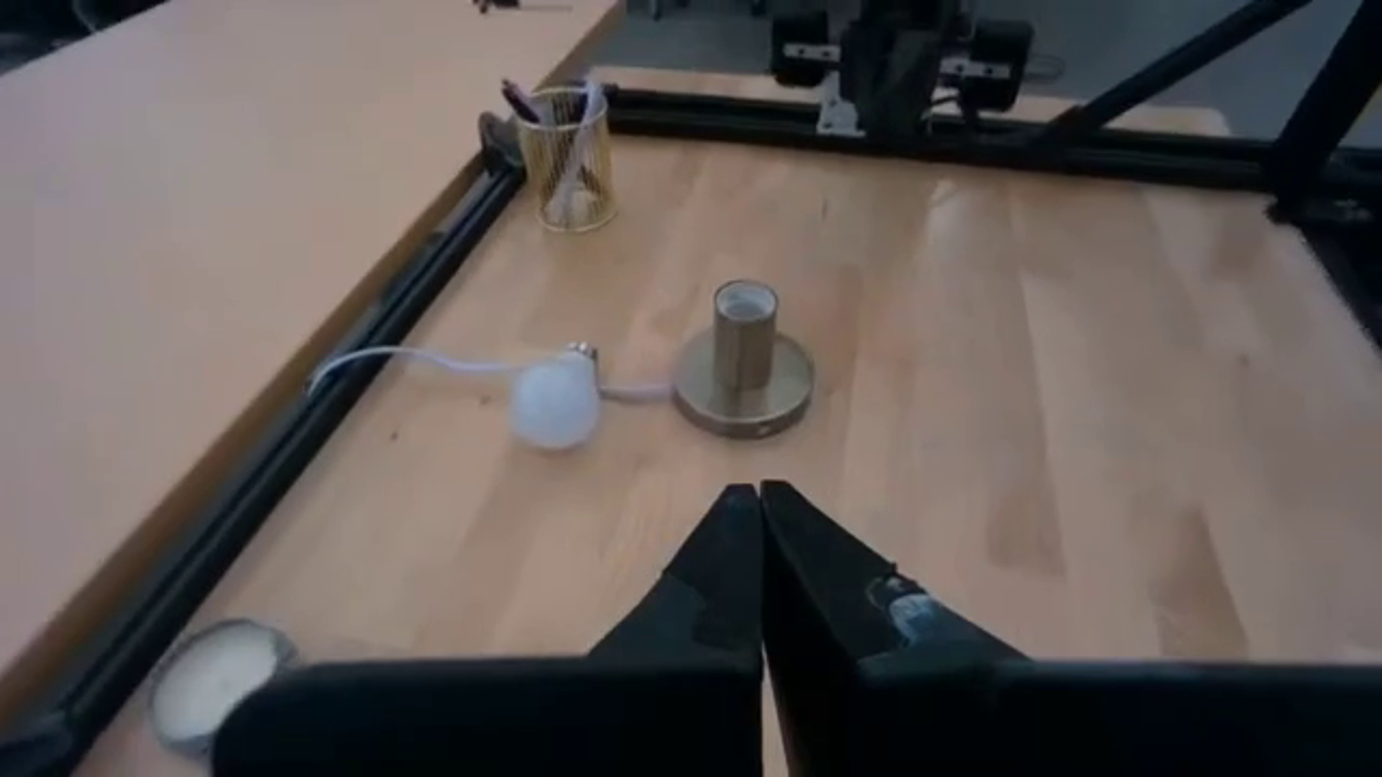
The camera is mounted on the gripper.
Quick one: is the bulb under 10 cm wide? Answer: yes
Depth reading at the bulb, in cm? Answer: ~43.7 cm
